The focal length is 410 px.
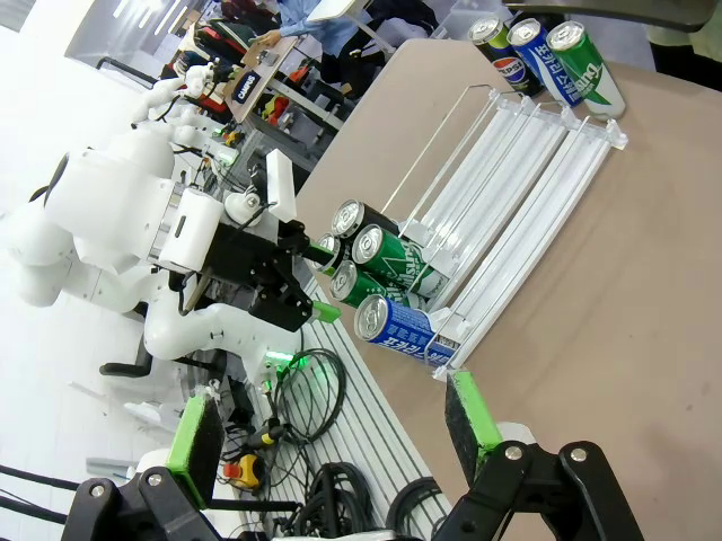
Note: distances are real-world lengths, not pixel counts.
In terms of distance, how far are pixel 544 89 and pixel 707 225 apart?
332 mm

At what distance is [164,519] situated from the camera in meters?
0.075

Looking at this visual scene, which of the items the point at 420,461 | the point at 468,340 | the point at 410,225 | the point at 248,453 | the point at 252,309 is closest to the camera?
the point at 252,309

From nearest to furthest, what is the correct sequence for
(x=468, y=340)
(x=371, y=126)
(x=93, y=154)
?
(x=93, y=154) → (x=468, y=340) → (x=371, y=126)

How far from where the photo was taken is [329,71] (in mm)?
2662

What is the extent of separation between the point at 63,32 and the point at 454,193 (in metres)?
4.388

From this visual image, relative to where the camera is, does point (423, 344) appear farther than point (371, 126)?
No

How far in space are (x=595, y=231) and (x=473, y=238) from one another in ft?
0.567

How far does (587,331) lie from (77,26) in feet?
15.342

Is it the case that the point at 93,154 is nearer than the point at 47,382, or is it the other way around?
the point at 93,154

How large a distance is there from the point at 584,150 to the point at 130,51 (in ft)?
20.012

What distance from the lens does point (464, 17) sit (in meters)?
2.103

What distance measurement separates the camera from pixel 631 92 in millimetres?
414

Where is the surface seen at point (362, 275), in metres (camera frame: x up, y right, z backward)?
(0.007, 0.002, -0.488)

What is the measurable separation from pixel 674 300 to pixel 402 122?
63.4 cm

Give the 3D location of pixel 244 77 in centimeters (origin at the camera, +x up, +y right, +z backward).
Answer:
(126.1, -72.0, -224.4)

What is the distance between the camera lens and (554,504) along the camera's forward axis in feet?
0.293

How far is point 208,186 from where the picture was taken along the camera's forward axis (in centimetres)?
265.4

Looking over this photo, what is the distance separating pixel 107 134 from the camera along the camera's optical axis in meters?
3.243

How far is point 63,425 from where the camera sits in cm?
230.2

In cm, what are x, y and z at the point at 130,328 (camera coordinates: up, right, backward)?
(-40.3, -195.8, -308.6)

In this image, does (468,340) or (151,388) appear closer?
(468,340)

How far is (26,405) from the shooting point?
2137 millimetres
